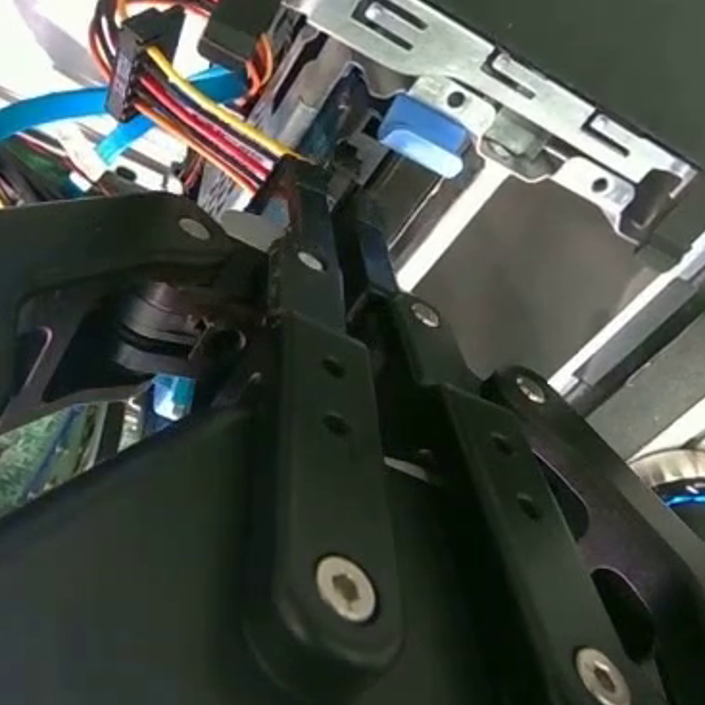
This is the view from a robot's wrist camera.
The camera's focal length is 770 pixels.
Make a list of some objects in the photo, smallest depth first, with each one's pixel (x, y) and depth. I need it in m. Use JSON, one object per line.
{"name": "blue plastic latch", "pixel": [412, 129], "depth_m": 0.141}
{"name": "black power connector", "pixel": [160, 29], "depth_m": 0.153}

